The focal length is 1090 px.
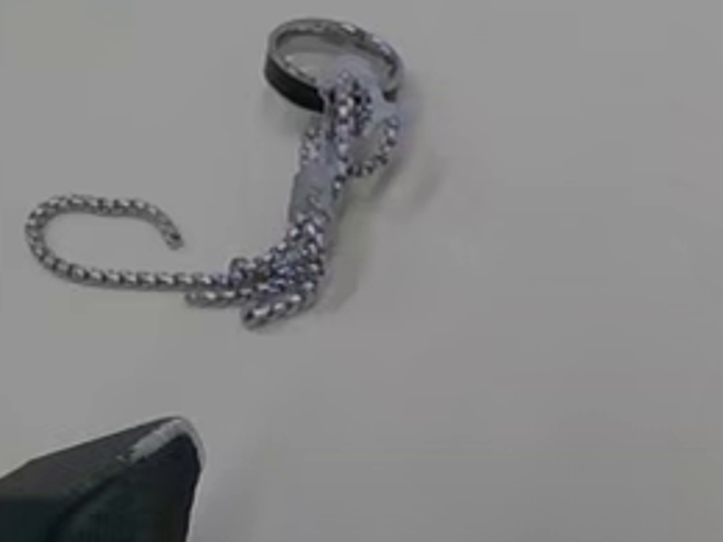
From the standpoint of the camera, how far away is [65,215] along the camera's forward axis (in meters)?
0.165

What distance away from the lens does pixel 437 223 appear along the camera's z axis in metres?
0.158

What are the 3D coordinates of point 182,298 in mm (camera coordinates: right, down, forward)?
(-24, 4, 153)

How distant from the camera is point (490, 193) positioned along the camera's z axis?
0.161 meters

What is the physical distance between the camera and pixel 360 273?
153mm

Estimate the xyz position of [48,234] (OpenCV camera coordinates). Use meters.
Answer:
(-0.044, -0.005, 0.163)

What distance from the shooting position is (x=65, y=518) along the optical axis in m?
0.073

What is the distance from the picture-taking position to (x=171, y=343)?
0.148 metres

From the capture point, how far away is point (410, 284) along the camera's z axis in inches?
5.96

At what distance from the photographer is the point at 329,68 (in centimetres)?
16.7

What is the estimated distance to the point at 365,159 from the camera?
0.523 feet
